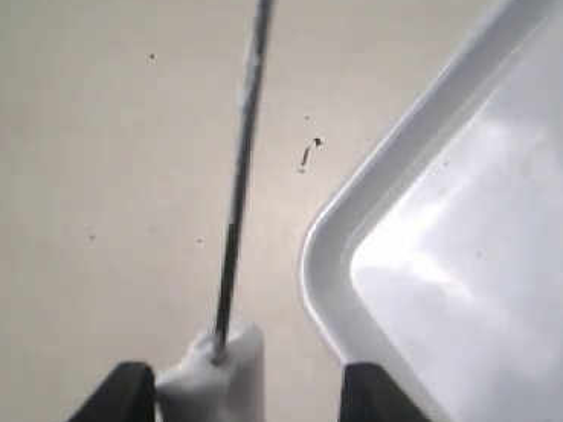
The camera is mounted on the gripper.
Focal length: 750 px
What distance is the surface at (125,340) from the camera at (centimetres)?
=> roughly 37.1 centimeters
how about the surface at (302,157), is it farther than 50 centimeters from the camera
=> no
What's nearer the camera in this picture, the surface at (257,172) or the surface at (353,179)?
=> the surface at (353,179)
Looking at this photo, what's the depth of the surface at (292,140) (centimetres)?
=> roughly 32.5 centimeters
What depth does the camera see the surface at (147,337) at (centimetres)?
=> roughly 36.1 centimeters
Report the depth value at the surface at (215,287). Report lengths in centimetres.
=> roughly 33.6 centimeters
